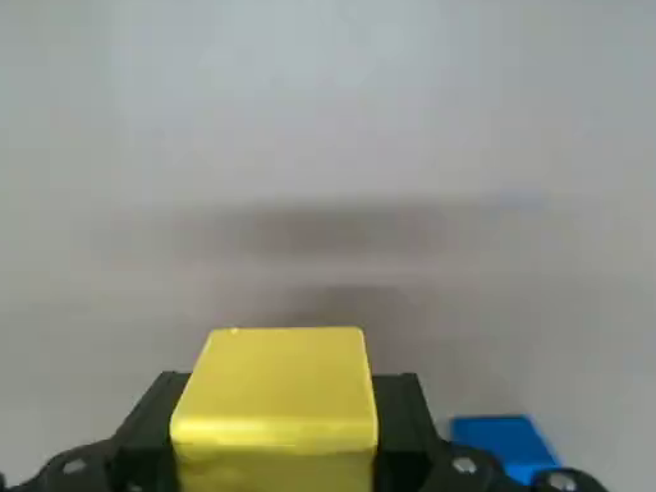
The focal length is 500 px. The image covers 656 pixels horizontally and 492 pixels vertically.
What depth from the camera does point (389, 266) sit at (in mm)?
293

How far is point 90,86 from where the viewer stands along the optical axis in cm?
26.4

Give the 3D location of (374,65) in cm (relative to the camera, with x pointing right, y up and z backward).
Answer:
(2.5, 9.7, -26.5)

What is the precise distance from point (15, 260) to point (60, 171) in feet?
0.201

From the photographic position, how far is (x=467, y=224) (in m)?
0.288

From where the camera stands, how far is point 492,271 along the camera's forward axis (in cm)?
29.6

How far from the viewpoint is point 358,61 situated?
265mm

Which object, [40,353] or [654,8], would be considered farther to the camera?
[40,353]

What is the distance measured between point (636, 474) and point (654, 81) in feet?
0.829

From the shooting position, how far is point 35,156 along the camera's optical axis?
0.895ft

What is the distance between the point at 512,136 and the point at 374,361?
0.511 ft

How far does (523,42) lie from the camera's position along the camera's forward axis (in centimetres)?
26.4

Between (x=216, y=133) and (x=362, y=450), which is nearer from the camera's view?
(x=362, y=450)

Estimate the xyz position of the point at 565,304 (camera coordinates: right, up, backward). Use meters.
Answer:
(0.144, -0.036, -0.302)

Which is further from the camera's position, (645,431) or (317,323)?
(645,431)

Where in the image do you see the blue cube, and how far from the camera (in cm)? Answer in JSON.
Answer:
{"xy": [507, 445], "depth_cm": 29.0}

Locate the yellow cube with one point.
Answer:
(279, 414)

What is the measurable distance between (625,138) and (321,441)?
10.26 inches

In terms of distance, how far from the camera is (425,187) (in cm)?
28.2
